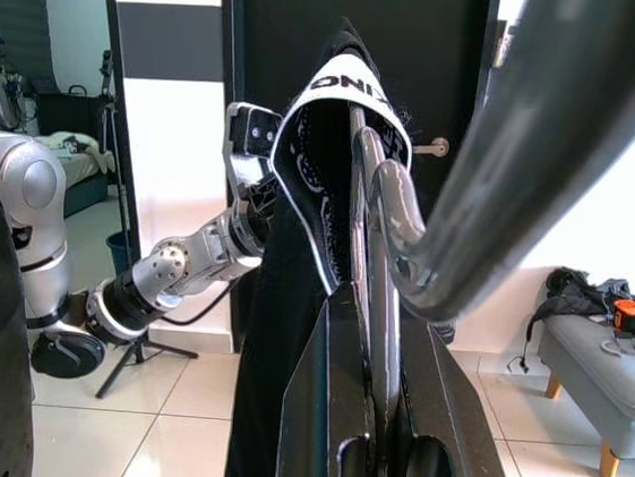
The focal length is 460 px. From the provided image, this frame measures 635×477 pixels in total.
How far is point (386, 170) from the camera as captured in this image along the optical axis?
0.08m

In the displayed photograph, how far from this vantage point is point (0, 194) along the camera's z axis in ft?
1.14

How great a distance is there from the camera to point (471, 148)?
0.06 m

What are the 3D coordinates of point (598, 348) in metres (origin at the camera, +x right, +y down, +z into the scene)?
(0.761, 0.298, 1.213)

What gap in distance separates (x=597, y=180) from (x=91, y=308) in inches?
19.07

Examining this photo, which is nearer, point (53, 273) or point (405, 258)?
point (405, 258)

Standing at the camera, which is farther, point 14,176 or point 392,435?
point 14,176

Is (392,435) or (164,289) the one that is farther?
(164,289)

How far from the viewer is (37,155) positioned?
37.3cm

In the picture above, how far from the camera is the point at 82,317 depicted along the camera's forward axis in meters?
0.45

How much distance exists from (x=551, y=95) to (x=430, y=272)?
26 mm

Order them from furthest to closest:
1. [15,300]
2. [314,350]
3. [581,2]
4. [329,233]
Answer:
1. [15,300]
2. [329,233]
3. [314,350]
4. [581,2]

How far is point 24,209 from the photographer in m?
0.37

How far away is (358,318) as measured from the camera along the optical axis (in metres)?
0.08

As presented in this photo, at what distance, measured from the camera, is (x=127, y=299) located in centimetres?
45.9

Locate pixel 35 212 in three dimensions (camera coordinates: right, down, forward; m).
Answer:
(-0.232, -0.022, 0.378)

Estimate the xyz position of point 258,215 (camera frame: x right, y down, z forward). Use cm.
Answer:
(-5.5, -2.1, 42.7)

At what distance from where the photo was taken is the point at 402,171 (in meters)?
0.08

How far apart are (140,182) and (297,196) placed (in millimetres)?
1487

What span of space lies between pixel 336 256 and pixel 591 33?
0.259 ft

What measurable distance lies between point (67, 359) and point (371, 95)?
1.442 ft

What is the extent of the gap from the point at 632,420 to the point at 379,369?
4.421 ft

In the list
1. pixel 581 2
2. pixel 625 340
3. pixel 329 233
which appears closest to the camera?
pixel 581 2
